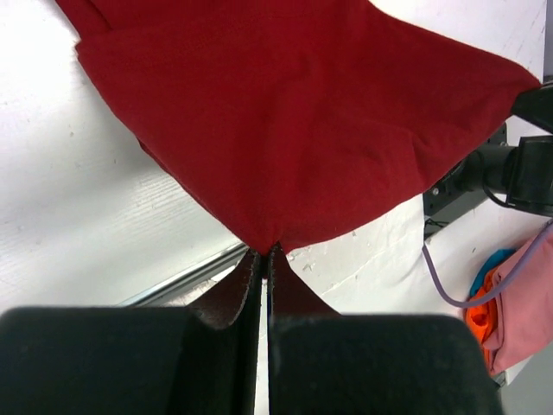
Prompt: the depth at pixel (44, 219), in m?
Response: Depth: 0.230 m.

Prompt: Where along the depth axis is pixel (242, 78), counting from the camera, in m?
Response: Approximately 0.265 m.

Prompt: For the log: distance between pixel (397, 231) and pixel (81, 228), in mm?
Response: It comes to 344 mm.

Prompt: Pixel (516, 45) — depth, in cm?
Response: That's 49.4 cm.

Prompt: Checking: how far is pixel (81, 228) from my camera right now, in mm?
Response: About 243 mm.

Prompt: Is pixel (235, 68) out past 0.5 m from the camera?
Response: no

